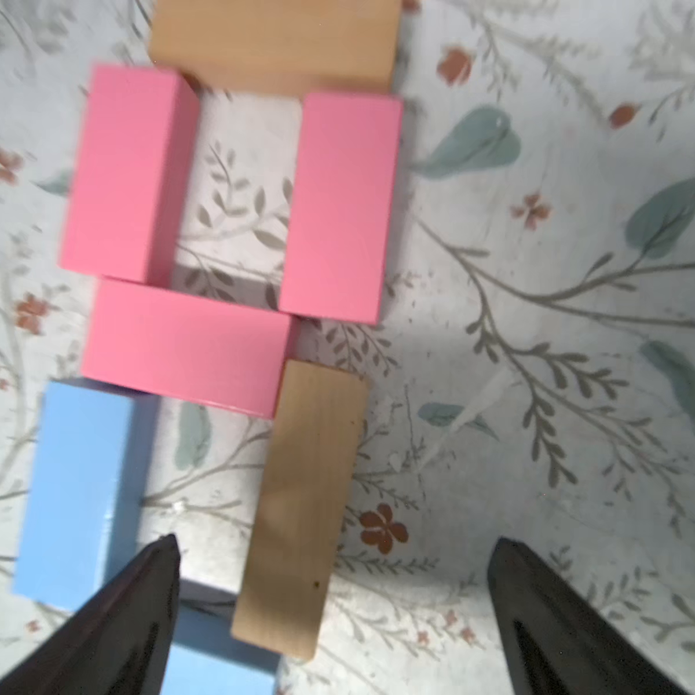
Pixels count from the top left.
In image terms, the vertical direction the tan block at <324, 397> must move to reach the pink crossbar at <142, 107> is up.
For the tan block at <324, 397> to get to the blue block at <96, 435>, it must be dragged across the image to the left.
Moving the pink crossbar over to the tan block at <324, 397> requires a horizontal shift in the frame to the right.
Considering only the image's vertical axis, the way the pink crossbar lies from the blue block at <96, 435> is up.
